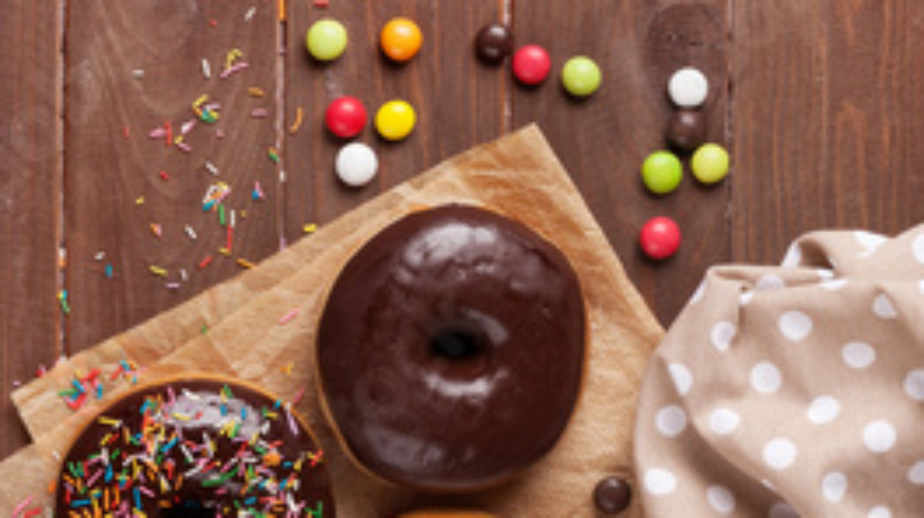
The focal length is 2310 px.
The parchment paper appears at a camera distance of 29.2 inches.
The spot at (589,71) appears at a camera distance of 29.4 inches.
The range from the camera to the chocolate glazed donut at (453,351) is 28.3 inches.
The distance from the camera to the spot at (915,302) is 27.7 inches.
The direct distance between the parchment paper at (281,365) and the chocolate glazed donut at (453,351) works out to 2.3 inches.
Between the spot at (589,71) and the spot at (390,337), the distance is 4.5 inches.
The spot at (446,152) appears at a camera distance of 29.7 inches.
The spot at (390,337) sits 27.8 inches from the camera.
